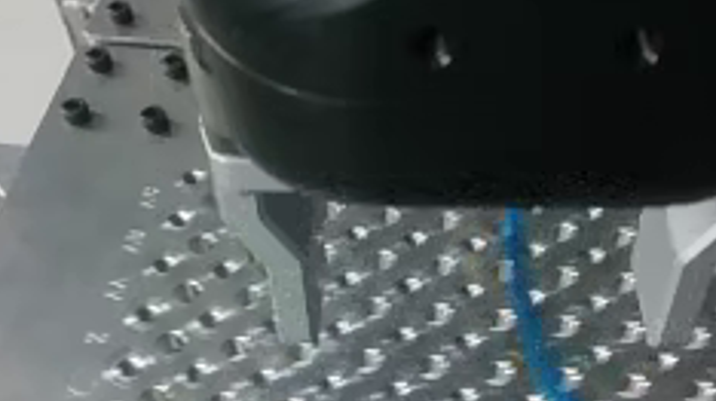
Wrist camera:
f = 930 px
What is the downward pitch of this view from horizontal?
47°
